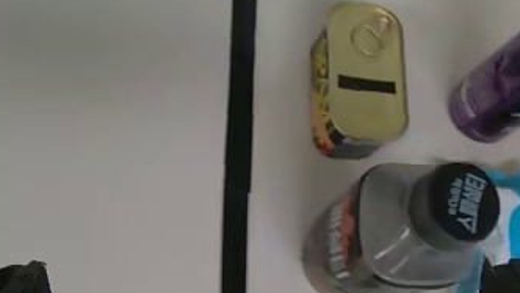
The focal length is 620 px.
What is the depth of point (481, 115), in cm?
46.8
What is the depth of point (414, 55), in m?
0.50
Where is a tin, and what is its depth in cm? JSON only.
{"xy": [357, 55], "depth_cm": 42.8}
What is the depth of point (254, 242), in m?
0.43
